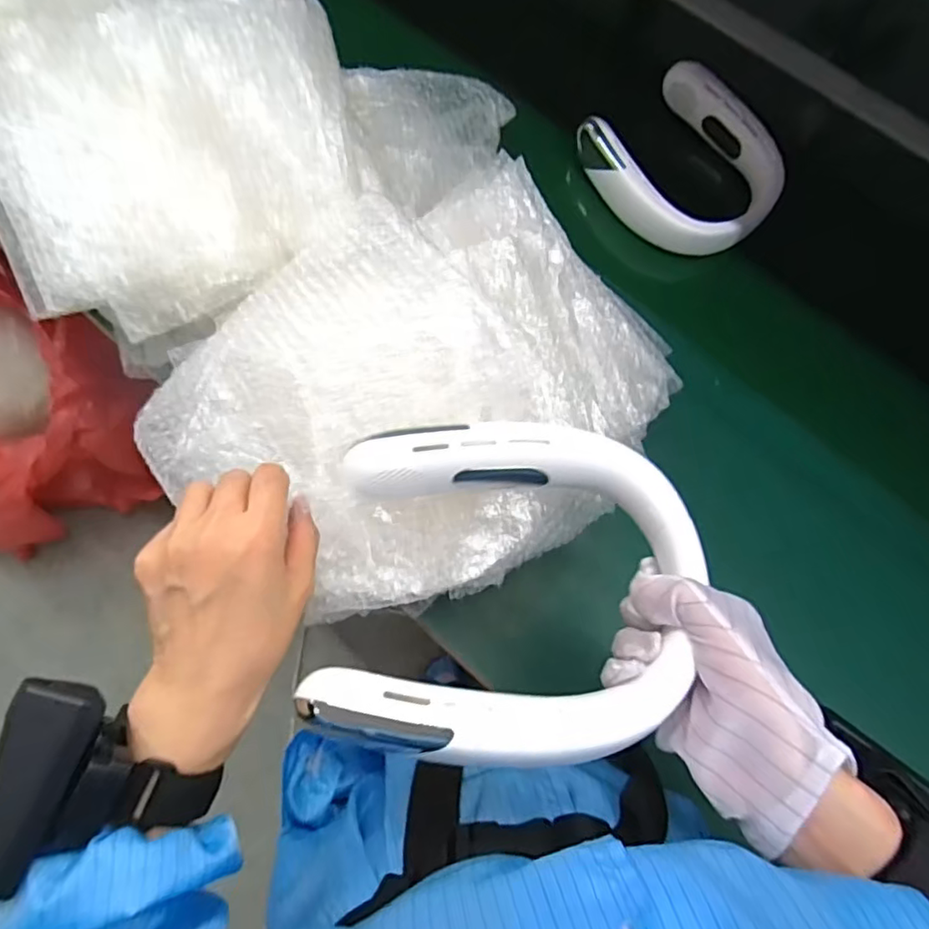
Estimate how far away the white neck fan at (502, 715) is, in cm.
32.1
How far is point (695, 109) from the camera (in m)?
0.611
